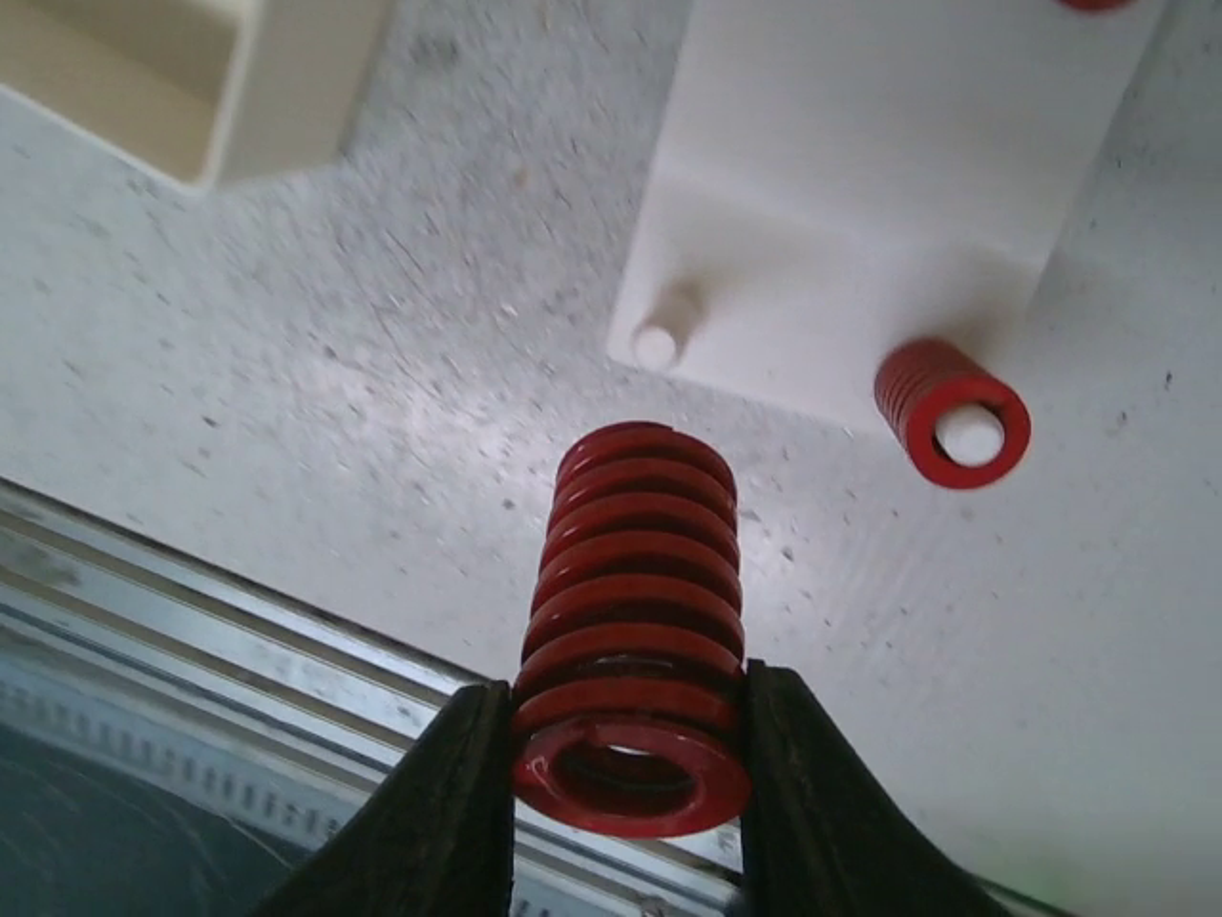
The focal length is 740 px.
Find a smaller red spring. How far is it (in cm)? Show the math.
Pixel: (953, 409)
Edges: (907, 455), (988, 374)
Span in pixels = sqrt((988 - 907)**2 + (455 - 374)**2) = 115 px
Real span ~ 2.7 cm
Distance from the camera = focal length * real span / span in pixels = 740 * 2.7 / 115 = 17.4 cm
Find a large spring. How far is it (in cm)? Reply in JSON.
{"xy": [631, 612], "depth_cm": 9.3}
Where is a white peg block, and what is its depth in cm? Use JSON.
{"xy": [898, 191], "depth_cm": 21.6}
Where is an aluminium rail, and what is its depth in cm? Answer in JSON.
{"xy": [193, 633], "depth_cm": 32.8}
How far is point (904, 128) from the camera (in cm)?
21.1
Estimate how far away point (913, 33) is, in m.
0.207
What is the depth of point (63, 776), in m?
0.370
